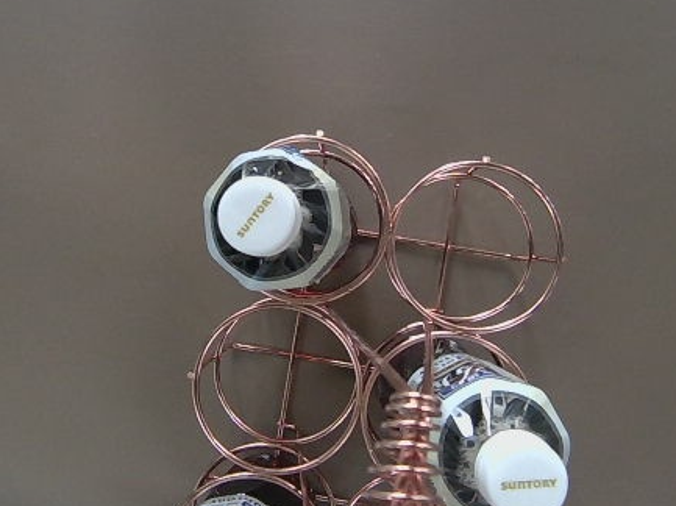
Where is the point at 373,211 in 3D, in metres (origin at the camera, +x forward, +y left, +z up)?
(0.485, -0.024, 0.028)

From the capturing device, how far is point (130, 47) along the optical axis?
0.48 meters

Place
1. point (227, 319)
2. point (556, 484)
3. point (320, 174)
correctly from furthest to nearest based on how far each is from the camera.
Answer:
point (227, 319) → point (320, 174) → point (556, 484)

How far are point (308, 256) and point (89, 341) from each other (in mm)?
236

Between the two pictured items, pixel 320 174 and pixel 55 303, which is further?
pixel 55 303

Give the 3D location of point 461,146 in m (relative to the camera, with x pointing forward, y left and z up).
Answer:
(0.485, -0.082, 0.071)

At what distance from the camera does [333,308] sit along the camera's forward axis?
484mm

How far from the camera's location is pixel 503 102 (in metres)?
0.48

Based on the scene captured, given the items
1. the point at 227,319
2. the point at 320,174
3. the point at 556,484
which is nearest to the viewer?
the point at 556,484

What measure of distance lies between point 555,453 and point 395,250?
221 mm

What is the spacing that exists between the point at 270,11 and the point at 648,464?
38.6cm

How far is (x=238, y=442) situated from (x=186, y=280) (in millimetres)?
113

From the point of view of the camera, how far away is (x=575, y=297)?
19.05 inches

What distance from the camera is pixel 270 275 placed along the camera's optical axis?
0.32 metres

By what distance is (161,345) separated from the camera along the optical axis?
485 millimetres

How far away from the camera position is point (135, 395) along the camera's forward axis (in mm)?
485

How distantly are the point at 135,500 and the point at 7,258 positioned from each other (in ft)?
0.60

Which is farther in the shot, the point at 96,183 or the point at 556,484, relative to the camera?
the point at 96,183

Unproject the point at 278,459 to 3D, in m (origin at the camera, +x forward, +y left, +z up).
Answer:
(0.476, 0.039, -0.134)

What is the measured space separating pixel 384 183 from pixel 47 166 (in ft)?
0.76

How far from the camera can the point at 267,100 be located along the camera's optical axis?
1.592 ft

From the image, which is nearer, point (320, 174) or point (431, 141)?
point (320, 174)

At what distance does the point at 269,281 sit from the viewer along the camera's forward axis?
0.32 meters
